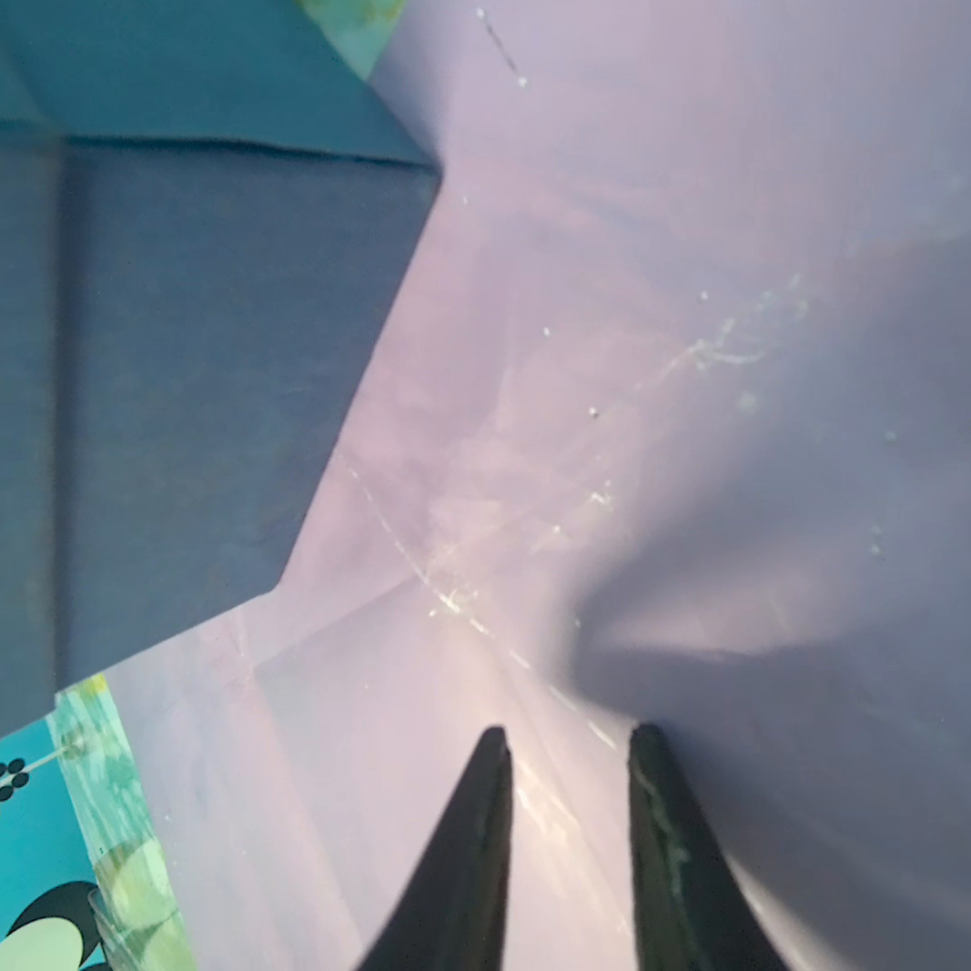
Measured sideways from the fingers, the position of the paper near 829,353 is 1.1 in to the right.
